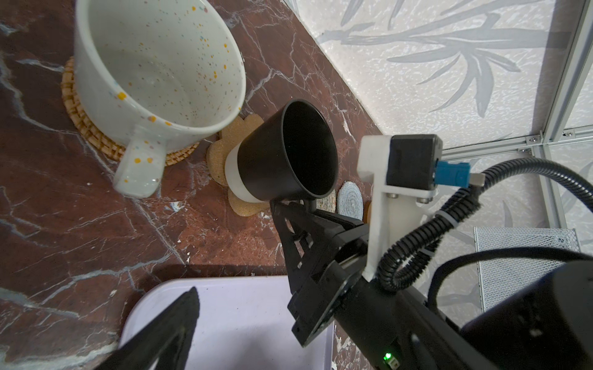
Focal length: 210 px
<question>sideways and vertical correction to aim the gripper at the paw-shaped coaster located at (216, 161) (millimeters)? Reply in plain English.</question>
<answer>86 mm to the left and 3 mm up, then it's aligned.</answer>
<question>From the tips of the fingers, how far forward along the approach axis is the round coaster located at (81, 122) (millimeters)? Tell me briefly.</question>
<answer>Roughly 103 mm.</answer>
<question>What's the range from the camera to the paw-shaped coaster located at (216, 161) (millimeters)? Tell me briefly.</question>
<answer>237 mm or so.</answer>
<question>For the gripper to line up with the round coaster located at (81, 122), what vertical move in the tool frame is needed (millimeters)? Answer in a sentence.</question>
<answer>Moving 56 mm up aligns it.</answer>
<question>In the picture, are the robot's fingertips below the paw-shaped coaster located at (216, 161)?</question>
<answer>Yes.</answer>
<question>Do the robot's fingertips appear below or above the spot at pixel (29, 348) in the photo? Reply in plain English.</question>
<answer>The robot's fingertips appear above the spot at pixel (29, 348) in the photo.</answer>
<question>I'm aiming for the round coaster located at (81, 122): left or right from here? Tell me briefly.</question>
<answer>Easy: left.</answer>
